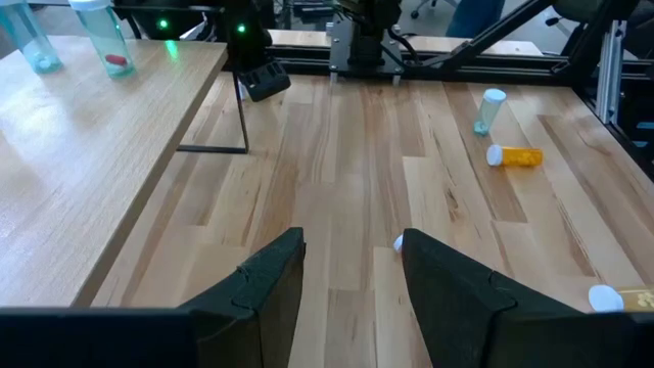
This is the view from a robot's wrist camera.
Q1. What direction, left or right, puts the gripper in line with the bottle at (107, 34)?
A1. For the bottle at (107, 34), it's left.

Q2. Is the white cap at (605, 300) on the gripper's right or left side?
A2. Right, judging by the image.

Q3. how far forward must the claw go to be level with the white cap at (605, 300)
A3. Around 0.143 m to go.

Q4. From what the wrist cam shows, up or down to be dead-on the white cap at (605, 300)?
A4. Down, as the camera sees it.

